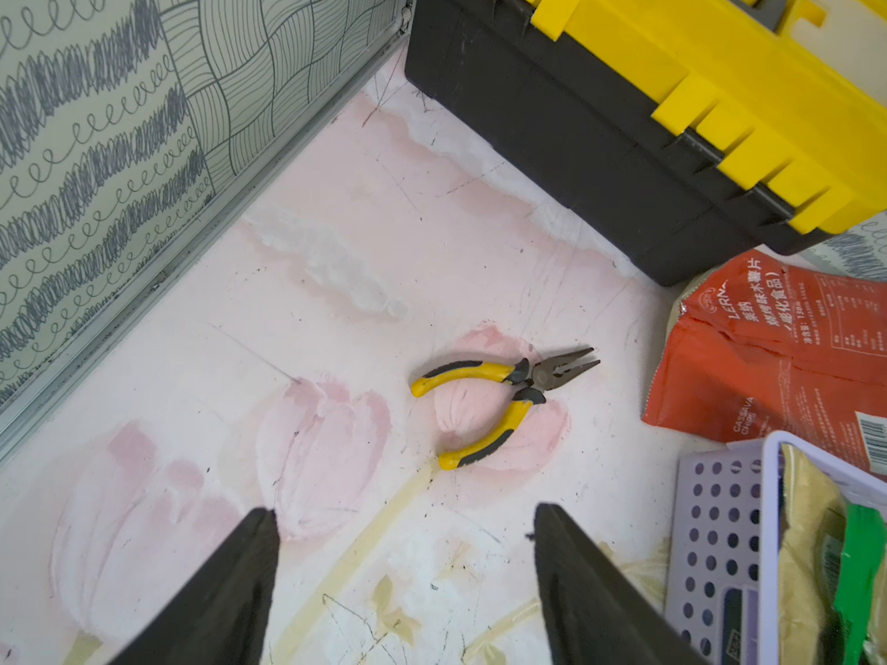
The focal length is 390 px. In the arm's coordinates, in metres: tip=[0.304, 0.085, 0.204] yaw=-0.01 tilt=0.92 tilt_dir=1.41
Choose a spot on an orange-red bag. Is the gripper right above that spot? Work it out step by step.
Orange-red bag: pixel (786, 377)
Where the gripper would land: (352, 509)
Error right in the picture ≈ 0.367 m
Error up in the picture ≈ 0.094 m
Picture right, in the arm's axes = (cos(yaw), sin(yaw)) = (cos(-0.01), sin(-0.01)) = (1.000, -0.010)
Picture up, in the arm's axes = (-sin(yaw), cos(yaw)) = (0.010, 1.000)
Move = error right * picture right + error up * picture up = 0.367 * (1.000, -0.010) + 0.094 * (0.010, 1.000) = (0.368, 0.090) m
Target = tip + move = (0.304, 0.085) + (0.368, 0.090) = (0.672, 0.175) m
Distance to move = sqrt(0.368^2 + 0.090^2) = 0.379 m
Lined up (within 0.02 m)? 0.379 >= 0.02, so no
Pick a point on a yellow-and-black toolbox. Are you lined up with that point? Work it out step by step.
Yellow-and-black toolbox: pixel (702, 87)
Where the gripper would land: (352, 509)
Error right in the picture ≈ 0.190 m
Error up in the picture ≈ 0.219 m
Picture right, in the arm's axes = (cos(yaw), sin(yaw)) = (cos(-0.01), sin(-0.01)) = (1.000, -0.010)
Picture up, in the arm's axes = (-sin(yaw), cos(yaw)) = (0.010, 1.000)
Move = error right * picture right + error up * picture up = 0.190 * (1.000, -0.010) + 0.219 * (0.010, 1.000) = (0.192, 0.217) m
Target = tip + move = (0.304, 0.085) + (0.192, 0.217) = (0.496, 0.302) m
Distance to move = sqrt(0.192^2 + 0.217^2) = 0.290 m
Lined up (within 0.02 m)? 0.290 >= 0.02, so no
